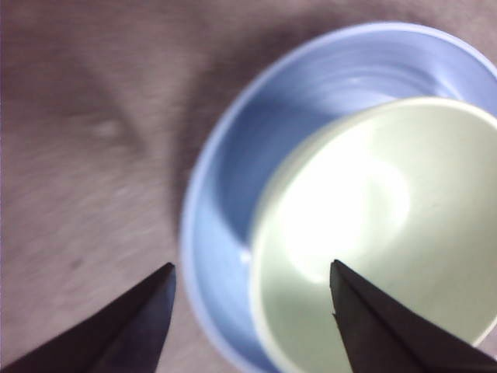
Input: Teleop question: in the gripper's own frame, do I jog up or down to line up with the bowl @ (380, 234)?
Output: down
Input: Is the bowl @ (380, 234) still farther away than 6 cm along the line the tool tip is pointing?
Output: yes
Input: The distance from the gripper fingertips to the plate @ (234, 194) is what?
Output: 6.1 cm
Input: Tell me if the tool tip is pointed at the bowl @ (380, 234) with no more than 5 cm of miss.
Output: no
